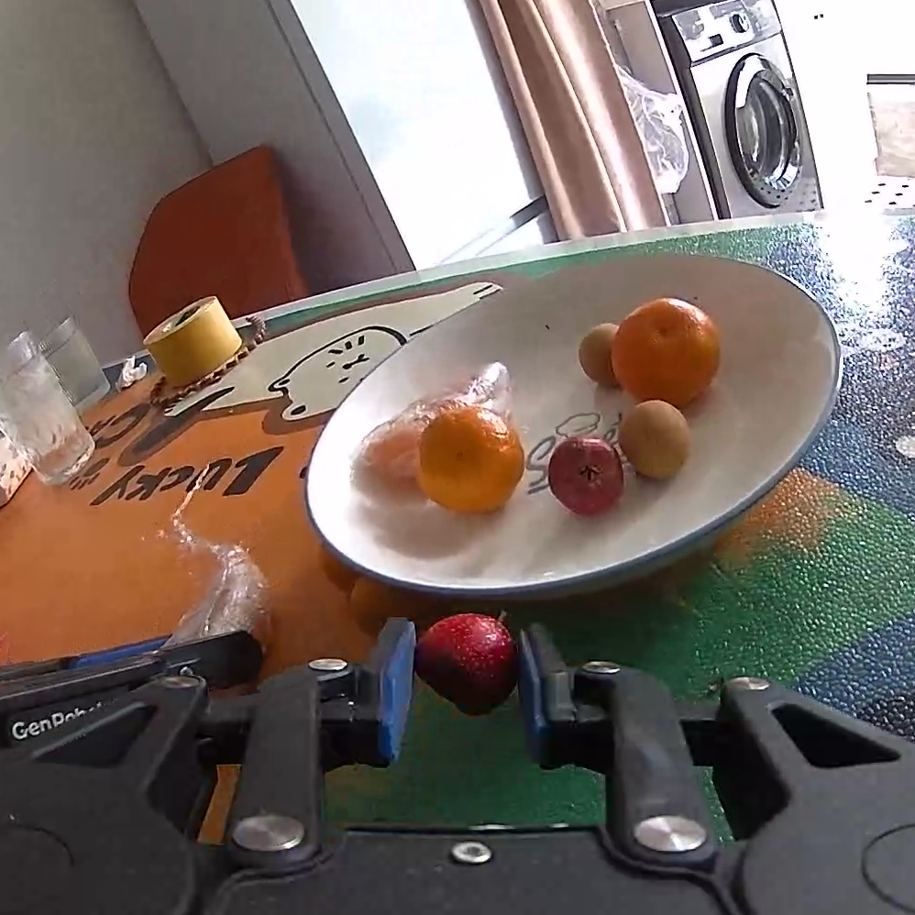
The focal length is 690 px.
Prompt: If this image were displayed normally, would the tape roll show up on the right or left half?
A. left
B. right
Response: A.

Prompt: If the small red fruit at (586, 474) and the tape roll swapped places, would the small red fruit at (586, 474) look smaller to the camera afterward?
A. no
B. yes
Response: B.

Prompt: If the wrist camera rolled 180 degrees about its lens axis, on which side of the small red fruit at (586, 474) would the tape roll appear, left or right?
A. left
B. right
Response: B.

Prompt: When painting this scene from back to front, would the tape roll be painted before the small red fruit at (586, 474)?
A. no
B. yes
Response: B.

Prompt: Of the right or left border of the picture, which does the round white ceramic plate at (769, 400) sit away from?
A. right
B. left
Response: B.

